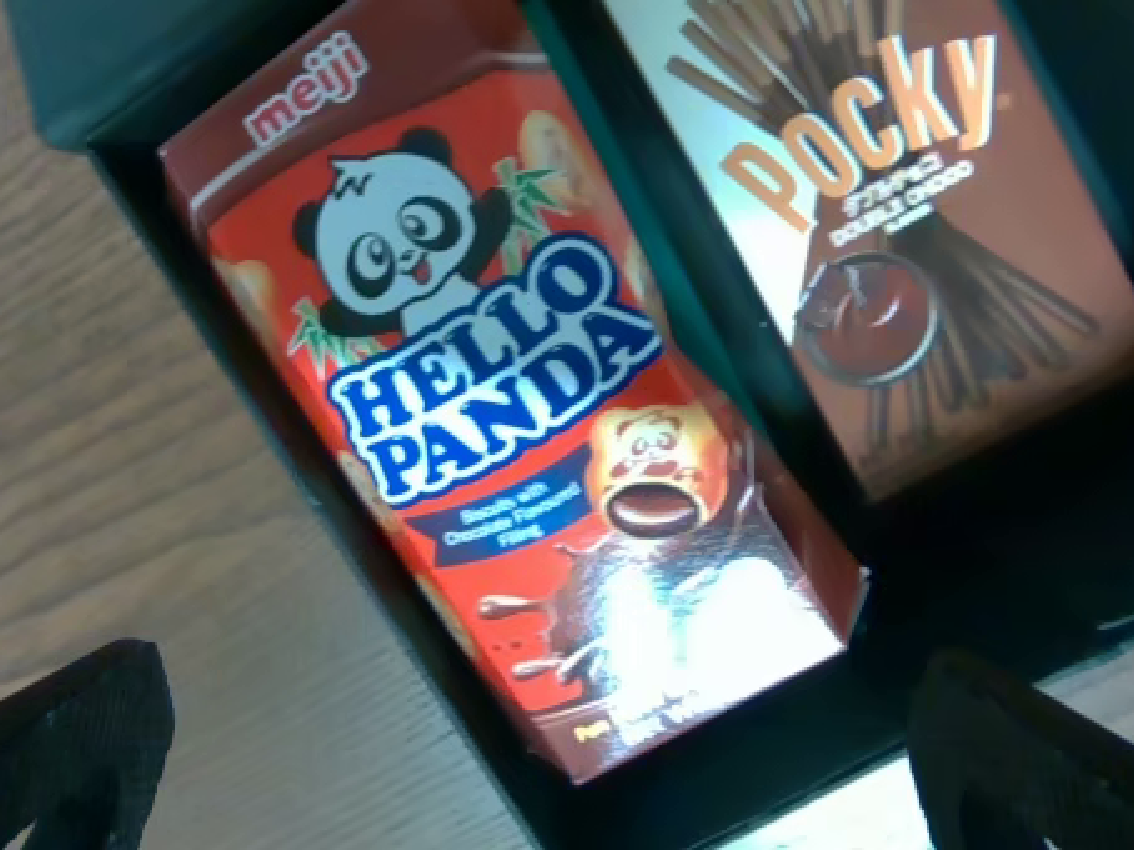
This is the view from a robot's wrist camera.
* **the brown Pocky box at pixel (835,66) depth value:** 18 cm
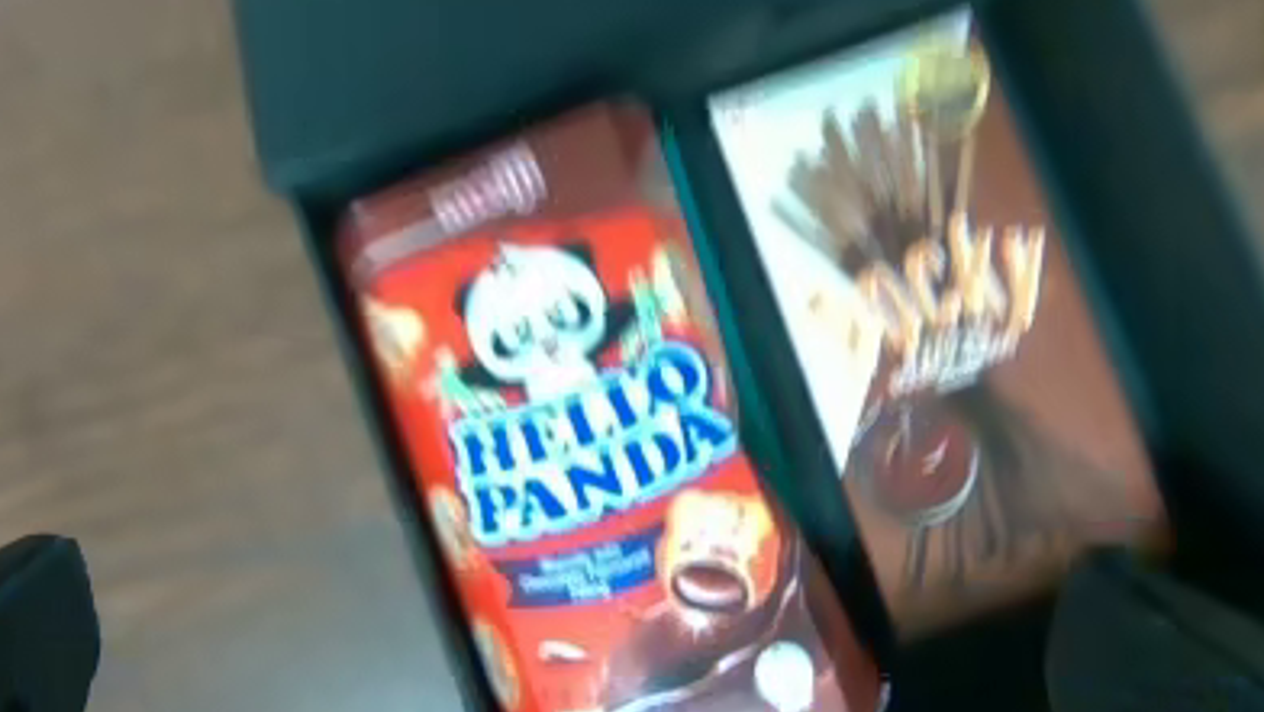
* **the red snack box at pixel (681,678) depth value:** 21 cm
